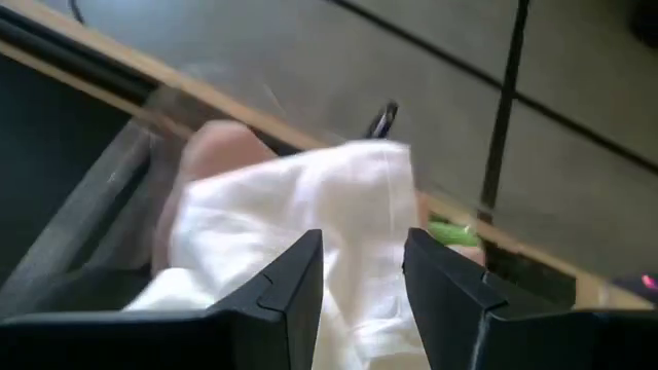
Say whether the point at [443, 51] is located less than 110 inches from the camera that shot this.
Yes.
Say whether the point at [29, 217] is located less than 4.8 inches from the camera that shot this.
No.
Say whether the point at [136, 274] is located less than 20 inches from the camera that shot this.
Yes.
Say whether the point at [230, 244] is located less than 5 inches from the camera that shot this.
No.
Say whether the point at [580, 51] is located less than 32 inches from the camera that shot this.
No.
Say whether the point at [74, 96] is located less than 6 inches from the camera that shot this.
No.
